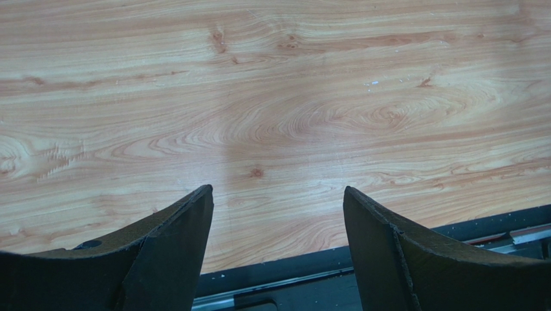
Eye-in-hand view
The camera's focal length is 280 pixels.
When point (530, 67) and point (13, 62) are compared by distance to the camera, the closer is point (13, 62).
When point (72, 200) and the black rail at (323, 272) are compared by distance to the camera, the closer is point (72, 200).
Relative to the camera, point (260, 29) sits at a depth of 35.0 centimetres.
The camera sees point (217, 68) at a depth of 34.4 centimetres.
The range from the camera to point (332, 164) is 36.9 centimetres.
